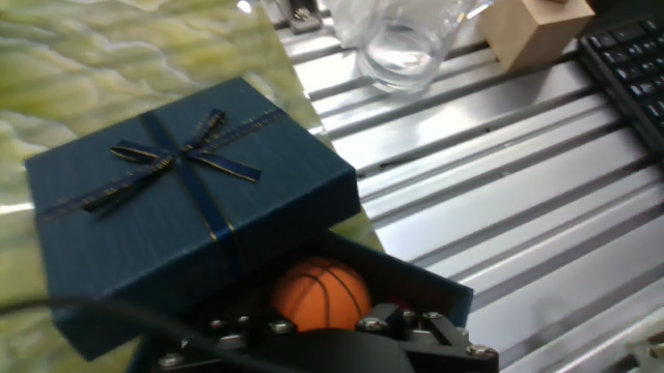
What does the gift box at (183, 196) measure across? (in metres) Return JSON.

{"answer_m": 0.151}

